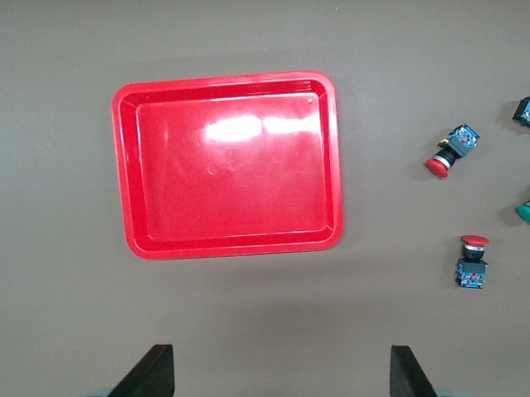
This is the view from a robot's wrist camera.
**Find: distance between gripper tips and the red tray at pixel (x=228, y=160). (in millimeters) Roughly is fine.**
444

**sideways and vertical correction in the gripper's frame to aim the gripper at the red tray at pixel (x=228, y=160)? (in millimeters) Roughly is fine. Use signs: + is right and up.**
(-110, 110)

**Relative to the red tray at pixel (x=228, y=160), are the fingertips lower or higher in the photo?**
lower

